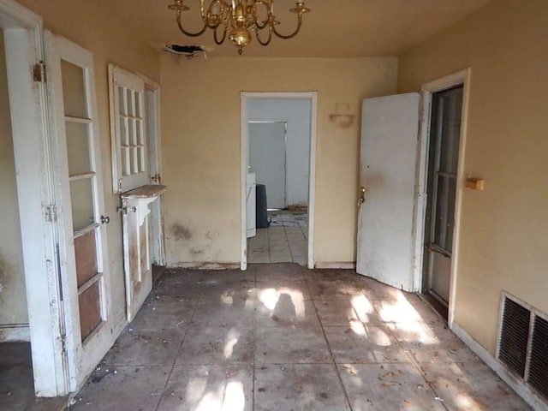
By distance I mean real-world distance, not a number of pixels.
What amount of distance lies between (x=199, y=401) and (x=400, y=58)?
3.81m

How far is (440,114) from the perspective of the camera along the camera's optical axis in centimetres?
363

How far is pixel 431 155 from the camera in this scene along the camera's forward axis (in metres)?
3.73

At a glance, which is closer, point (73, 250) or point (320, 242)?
point (73, 250)

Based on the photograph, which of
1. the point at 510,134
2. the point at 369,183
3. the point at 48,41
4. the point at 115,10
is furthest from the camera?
the point at 369,183

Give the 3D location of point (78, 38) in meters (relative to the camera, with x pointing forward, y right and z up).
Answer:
(2.41, -1.17, 1.00)

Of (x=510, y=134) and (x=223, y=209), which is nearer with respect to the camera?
(x=510, y=134)

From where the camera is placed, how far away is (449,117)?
350 cm

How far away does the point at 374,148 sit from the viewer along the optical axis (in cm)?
414

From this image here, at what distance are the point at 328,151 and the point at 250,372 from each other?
2.70 m

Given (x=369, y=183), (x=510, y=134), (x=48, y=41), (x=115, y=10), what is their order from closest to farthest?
(x=48, y=41) → (x=510, y=134) → (x=115, y=10) → (x=369, y=183)

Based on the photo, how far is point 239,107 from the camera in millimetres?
4422

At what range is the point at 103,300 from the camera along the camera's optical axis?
2.69 m

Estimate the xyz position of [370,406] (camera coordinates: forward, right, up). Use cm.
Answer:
(224, 54, -112)

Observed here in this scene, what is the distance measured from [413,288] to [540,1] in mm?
2581

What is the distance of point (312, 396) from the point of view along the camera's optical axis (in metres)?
2.32

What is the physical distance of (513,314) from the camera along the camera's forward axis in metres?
2.41

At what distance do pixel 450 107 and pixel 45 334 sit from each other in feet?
11.2

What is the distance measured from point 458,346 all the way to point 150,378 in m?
2.14

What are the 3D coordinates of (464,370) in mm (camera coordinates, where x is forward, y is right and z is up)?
(2588, 1227, -1061)

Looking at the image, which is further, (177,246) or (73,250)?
(177,246)

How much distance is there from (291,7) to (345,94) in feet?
5.93

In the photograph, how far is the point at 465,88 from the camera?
2912 millimetres
